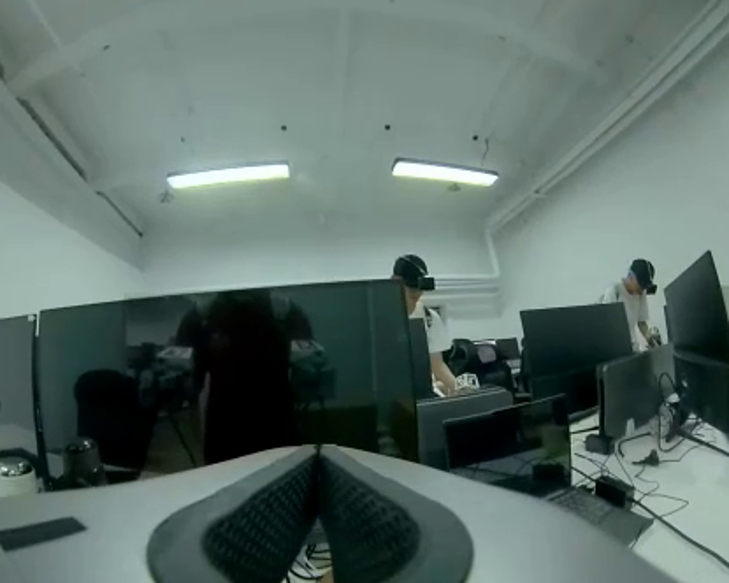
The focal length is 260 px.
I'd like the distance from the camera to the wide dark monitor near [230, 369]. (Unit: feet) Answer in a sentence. The distance between the lens and the wide dark monitor near [230, 369] is 1.0 ft.
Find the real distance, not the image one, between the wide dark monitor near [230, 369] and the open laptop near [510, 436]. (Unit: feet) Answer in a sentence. The direct distance between the wide dark monitor near [230, 369] and the open laptop near [510, 436] works out to 1.8 ft.
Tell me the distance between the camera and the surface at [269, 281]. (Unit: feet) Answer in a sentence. Measured from the camera, the surface at [269, 281] is 11.3 ft away.
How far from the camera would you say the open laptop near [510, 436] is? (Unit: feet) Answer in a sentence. The distance between the lens and the open laptop near [510, 436] is 1.6 ft.
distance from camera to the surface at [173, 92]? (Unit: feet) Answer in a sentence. Looking through the camera, the surface at [173, 92] is about 5.7 ft away.
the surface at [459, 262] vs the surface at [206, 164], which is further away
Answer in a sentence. Out of the surface at [459, 262] and the surface at [206, 164], the one further from the camera is the surface at [459, 262].
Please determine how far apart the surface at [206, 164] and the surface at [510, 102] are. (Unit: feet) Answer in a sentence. Going straight from the surface at [206, 164] to the surface at [510, 102] covers 11.2 ft.
